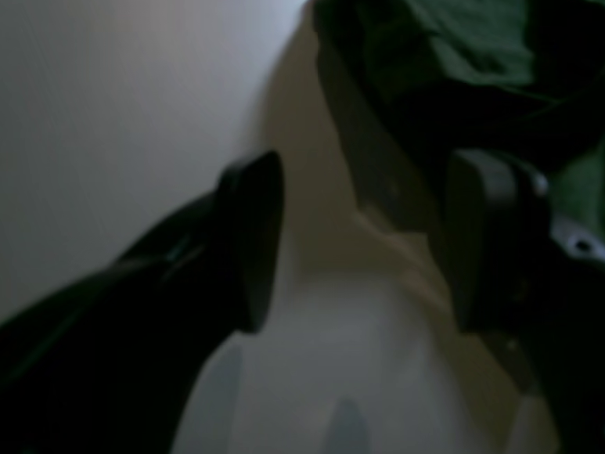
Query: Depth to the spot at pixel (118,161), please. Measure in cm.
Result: 15.9 cm
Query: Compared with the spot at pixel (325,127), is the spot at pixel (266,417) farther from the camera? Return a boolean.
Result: false
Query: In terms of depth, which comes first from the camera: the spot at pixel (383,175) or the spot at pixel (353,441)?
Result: the spot at pixel (353,441)
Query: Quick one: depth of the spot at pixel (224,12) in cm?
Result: 18.3 cm
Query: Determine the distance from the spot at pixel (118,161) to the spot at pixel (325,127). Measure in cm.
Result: 8.2 cm
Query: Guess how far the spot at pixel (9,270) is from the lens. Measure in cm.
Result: 14.3 cm
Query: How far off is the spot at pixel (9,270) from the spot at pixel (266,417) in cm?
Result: 9.3 cm
